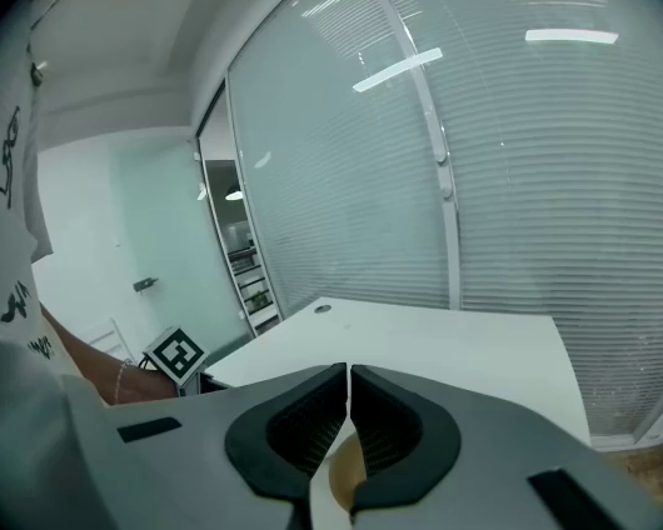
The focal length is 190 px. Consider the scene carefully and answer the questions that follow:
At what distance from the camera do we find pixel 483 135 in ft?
1.13

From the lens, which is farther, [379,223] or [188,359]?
[379,223]

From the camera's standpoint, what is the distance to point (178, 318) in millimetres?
1470

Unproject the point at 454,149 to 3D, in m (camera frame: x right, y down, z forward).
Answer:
(0.328, -0.319, 0.405)

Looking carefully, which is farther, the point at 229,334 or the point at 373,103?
the point at 229,334

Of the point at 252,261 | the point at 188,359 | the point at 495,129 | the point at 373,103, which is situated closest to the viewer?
the point at 188,359

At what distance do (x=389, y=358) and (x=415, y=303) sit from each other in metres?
0.32

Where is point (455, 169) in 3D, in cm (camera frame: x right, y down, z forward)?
(33.5, -26.6, 42.1)

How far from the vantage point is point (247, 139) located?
979 millimetres

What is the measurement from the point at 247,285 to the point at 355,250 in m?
2.04

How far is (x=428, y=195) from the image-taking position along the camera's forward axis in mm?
501

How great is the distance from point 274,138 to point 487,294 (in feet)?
3.62

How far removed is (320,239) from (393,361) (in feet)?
1.98

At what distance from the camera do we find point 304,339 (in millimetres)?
535

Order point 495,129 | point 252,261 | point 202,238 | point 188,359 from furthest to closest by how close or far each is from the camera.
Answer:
point 252,261, point 202,238, point 495,129, point 188,359

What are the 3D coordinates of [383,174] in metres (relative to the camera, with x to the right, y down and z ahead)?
(0.166, -0.300, 0.571)

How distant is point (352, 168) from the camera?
635mm

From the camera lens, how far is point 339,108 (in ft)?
1.90

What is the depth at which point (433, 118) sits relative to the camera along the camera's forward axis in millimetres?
394

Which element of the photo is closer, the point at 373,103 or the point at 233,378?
the point at 233,378

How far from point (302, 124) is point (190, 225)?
5.037ft

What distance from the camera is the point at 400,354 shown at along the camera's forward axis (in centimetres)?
37.7

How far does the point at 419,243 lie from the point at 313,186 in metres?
0.49
